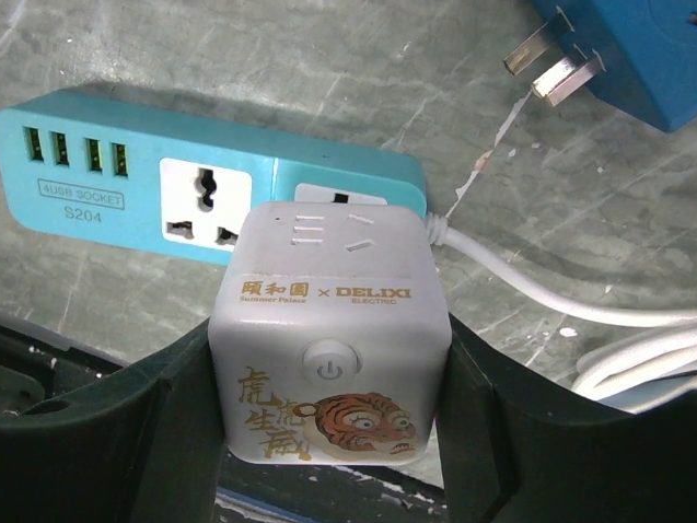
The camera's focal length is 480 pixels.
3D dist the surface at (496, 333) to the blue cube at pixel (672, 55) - 14.7cm
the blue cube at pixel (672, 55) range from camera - 11.4cm
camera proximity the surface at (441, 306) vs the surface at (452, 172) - The surface at (441, 306)
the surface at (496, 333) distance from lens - 23.3cm
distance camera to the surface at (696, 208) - 19.3cm
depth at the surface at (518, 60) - 14.4cm
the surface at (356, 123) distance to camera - 18.8cm
